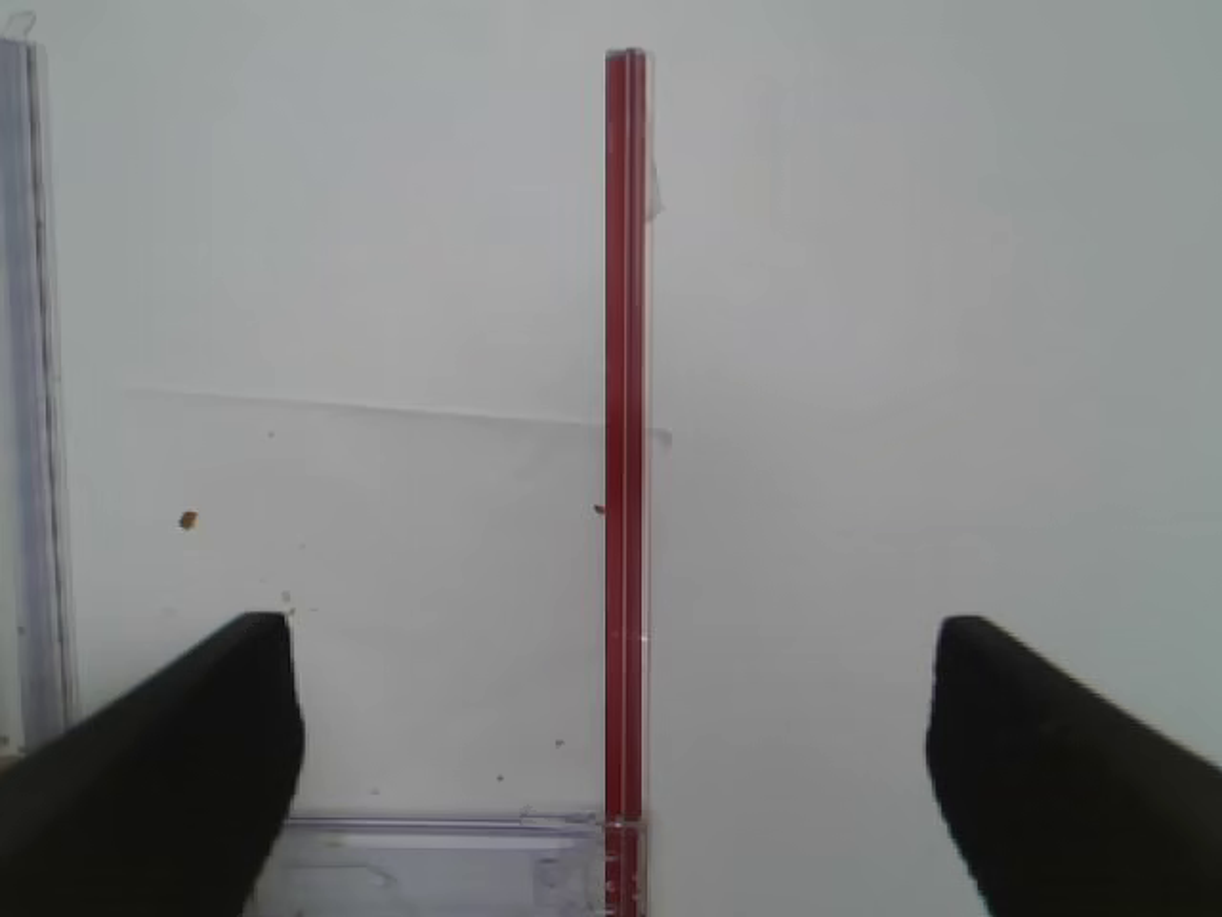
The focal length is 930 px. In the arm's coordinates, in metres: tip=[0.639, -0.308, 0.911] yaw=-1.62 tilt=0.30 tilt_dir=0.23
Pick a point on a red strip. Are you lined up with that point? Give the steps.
Red strip: at (627, 440)
Spot straight below the gripper: (653, 500)
Error right in the picture ≈ -0.007 m
Error up in the picture ≈ 0.018 m
Picture right, in the arm's axes = (cos(yaw), sin(yaw)) = (cos(-1.62), sin(-1.62)) = (-0.049, -0.999)
Picture up, in the arm's axes = (-sin(yaw), cos(yaw)) = (0.999, -0.049)
Move = error right × picture right + error up × picture up = -0.007 × (-0.049, -0.999) + 0.018 × (0.999, -0.049) = (0.018, 0.006) m
Target = tip + move = (0.639, -0.308) + (0.018, 0.006) = (0.657, -0.302) m
Length of the move = √(0.018² + 0.006²) = 0.019 m
Lined up (within 0.02 m)? 0.019 < 0.02, so yes
